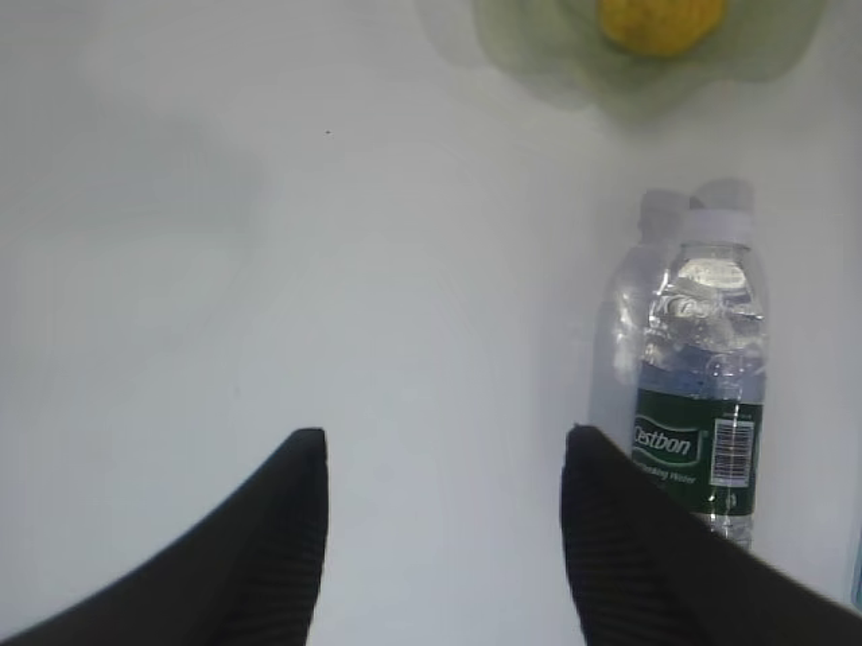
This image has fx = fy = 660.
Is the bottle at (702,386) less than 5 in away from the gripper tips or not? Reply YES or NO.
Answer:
NO
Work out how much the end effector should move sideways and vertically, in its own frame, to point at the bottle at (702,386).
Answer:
right: 4.9 in / down: 3.1 in
